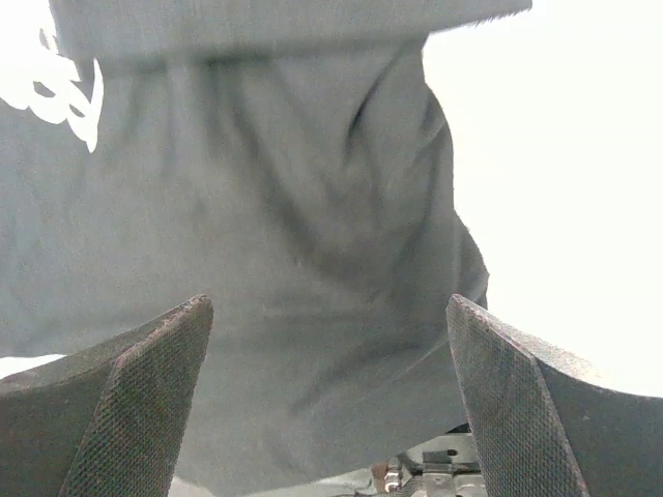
1. At what distance from the camera does point (546, 72) appear? [inches] No need to be exact. Digits only.
6
2. At what distance from the camera does the black cloth at (312, 290) appear? [inches] No need to be exact. Digits only.
8
3. At what distance from the camera does point (316, 414) appear? [inches] No need to be exact. Digits only.
9
4. At what distance from the camera does point (641, 319) appear? [inches] No need to be exact. Digits only.
7
5. At what distance from the camera does point (441, 107) appear? [inches] No need to be exact. Digits only.
6
6. At what distance from the camera does point (241, 459) appear? [inches] No need to be exact. Digits only.
11
7. So how far is the black cloth at (312, 290) from point (212, 470)? [inches] No need to be exact. Digits only.
7
